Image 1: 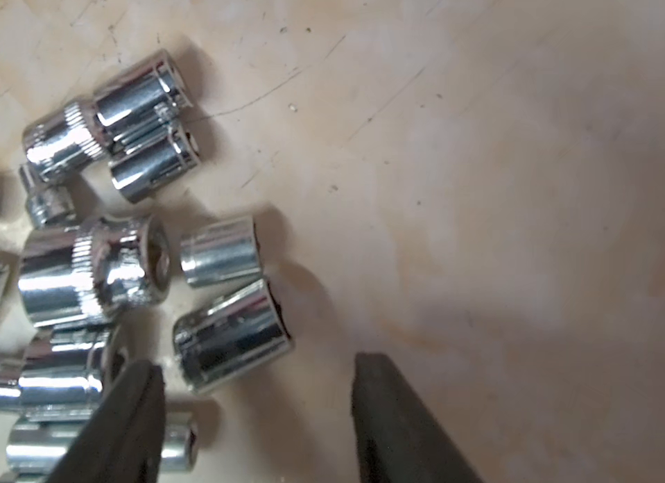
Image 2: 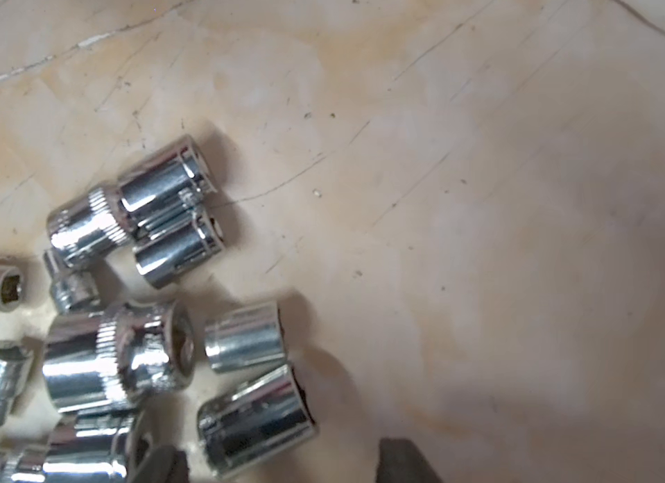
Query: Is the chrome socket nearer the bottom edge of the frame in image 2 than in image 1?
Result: yes
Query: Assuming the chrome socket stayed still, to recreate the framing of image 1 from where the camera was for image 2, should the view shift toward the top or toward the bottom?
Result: toward the bottom
